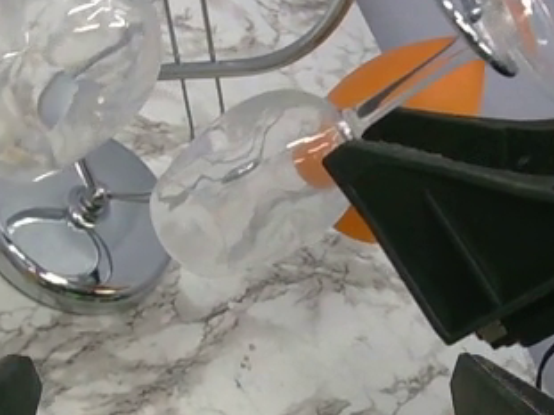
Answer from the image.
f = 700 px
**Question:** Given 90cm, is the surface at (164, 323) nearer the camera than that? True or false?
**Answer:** True.

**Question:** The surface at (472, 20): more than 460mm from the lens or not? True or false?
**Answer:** False.

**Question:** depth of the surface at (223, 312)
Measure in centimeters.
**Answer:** It's roughly 54.4cm from the lens.

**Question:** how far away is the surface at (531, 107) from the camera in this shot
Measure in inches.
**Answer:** Somewhere near 31.6in.

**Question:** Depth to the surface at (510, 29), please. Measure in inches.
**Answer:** Maybe 9.2in.

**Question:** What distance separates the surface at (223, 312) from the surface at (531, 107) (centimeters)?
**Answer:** ~46.1cm

